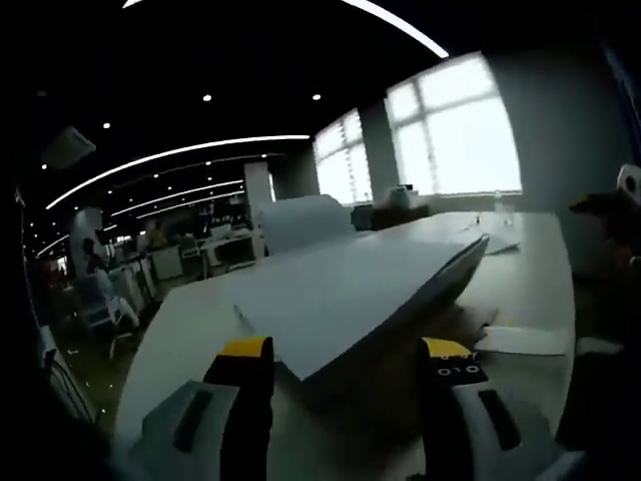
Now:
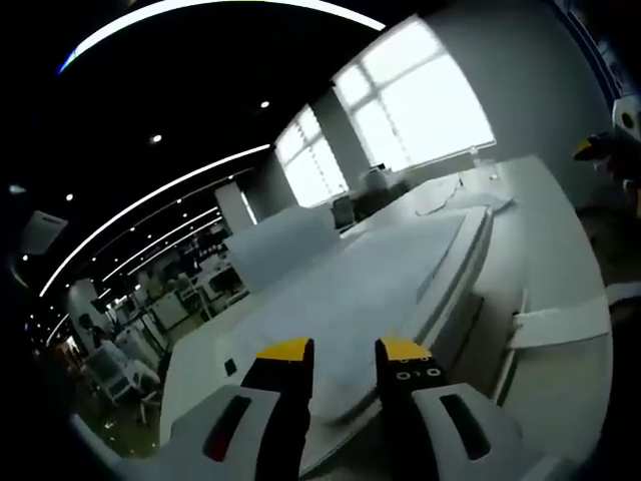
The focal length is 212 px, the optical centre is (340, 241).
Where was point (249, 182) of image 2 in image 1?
[279, 167]
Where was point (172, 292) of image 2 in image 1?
[175, 247]
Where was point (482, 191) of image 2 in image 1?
[493, 232]
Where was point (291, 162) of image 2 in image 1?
[326, 159]
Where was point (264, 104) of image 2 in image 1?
[316, 97]
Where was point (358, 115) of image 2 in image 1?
[400, 132]
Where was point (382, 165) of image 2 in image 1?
[410, 186]
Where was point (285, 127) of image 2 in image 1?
[329, 124]
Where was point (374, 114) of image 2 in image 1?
[416, 135]
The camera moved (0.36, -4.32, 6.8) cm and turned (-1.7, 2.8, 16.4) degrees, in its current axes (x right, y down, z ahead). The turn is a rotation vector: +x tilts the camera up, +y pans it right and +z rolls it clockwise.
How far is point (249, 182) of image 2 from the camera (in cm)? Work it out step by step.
Same point in image 1: (279, 167)
Lens distortion: too large to triangulate
Depth by eye ≈ 516.5 cm
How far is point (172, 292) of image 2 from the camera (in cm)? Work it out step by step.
Same point in image 1: (175, 247)
Lens distortion: too large to triangulate
Depth by eye ≈ 392.0 cm
